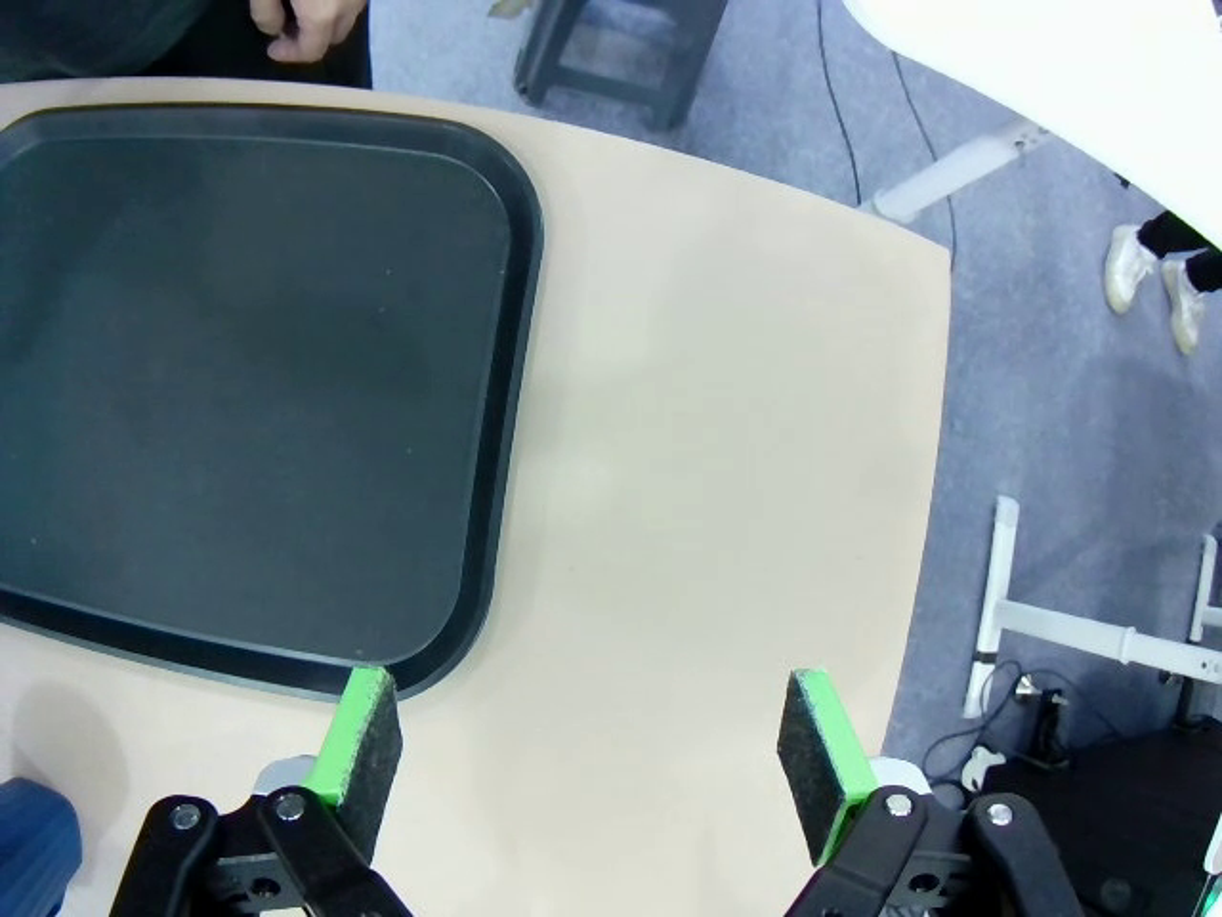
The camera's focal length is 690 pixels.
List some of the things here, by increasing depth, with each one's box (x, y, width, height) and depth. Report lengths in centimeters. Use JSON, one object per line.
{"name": "black tray", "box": [0, 105, 542, 590], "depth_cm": 28.6}
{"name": "white table", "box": [0, 80, 949, 837], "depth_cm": 33.5}
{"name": "white metal table leg", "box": [861, 118, 189, 106], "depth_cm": 61.7}
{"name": "dark gray stool", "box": [516, 0, 211, 130], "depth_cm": 102.3}
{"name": "white metal table leg", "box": [964, 497, 258, 221], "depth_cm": 130.3}
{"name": "white shoe", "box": [1104, 225, 53, 90], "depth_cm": 142.4}
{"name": "white shoe", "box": [1161, 260, 44, 95], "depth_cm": 150.1}

